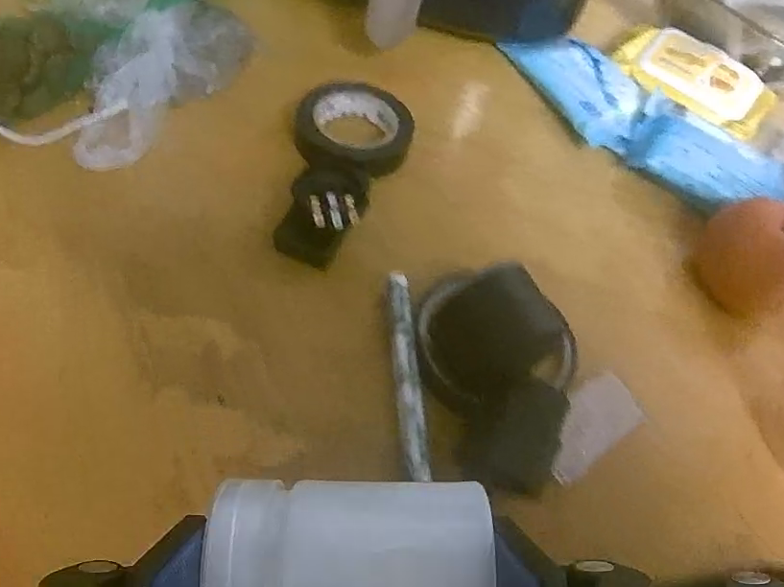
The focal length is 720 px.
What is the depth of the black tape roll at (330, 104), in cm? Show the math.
Physical size ~ 7.0 cm
Edge pixels: (296, 117), (411, 137)
Size in pixels = sqrt((411 - 296)**2 + (137 - 117)**2) = 117 px
Distance = focal length * physical size / size in pixels = 720 * 7.0 / 117 = 43.1 cm
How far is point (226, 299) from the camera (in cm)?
36.2
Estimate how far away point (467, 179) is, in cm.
42.9
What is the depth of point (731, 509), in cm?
34.6
